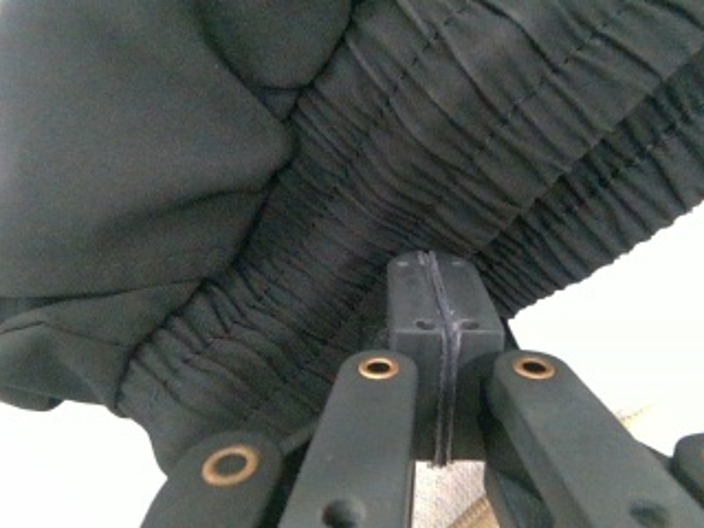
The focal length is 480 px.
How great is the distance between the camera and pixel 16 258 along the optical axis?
0.310 ft

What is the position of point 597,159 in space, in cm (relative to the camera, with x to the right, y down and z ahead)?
(5.3, -2.3, 10.1)

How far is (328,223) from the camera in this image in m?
0.101

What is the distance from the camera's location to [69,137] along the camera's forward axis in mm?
90

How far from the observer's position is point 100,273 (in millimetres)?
98

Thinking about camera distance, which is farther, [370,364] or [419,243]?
[419,243]

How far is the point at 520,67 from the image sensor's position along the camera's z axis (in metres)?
0.095

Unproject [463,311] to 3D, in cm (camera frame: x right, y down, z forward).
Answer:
(1.7, 0.7, 7.3)

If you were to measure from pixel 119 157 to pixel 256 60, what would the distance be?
0.101ft

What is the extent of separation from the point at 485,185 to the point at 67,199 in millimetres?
83

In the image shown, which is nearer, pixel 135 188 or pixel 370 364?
pixel 370 364

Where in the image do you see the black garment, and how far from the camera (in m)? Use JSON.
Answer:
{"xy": [240, 166], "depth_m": 0.091}

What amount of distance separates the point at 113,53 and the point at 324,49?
0.037m

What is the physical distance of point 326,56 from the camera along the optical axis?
0.086 m

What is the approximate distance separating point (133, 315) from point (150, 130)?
38 millimetres

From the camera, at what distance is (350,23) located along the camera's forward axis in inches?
3.36

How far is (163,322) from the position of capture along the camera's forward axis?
107mm

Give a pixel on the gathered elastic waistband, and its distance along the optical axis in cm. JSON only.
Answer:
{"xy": [438, 177], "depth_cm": 10.0}
